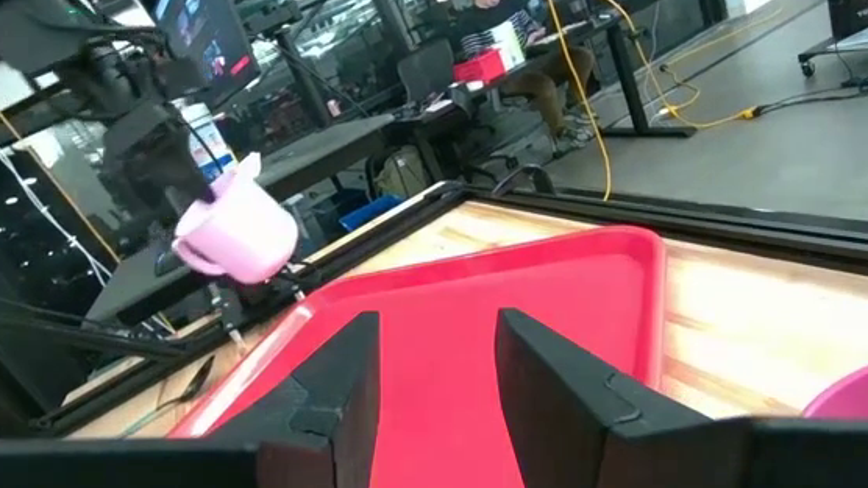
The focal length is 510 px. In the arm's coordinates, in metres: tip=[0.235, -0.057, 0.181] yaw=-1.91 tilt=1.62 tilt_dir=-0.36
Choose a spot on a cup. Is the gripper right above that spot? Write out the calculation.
Cup: pixel (238, 236)
Spot straight below the gripper: below the picture
Error right in the picture ≈ -0.167 m
Error up in the picture ≈ 0.337 m
Picture right, in the arm's axes = (cos(yaw), sin(yaw)) = (cos(-1.91), sin(-1.91)) = (-0.333, -0.943)
Picture up, in the arm's axes = (-sin(yaw), cos(yaw)) = (0.943, -0.333)
Move = error right × picture right + error up × picture up = -0.167 × (-0.333, -0.943) + 0.337 × (0.943, -0.333) = (0.373, 0.045) m
Goal = tip + move = (0.235, -0.057) + (0.373, 0.045) = (0.608, -0.012) m
Length of the move = √(0.373² + 0.045²) = 0.376 m
Lined up (within 0.02 m)? 0.376 ≥ 0.02, so no
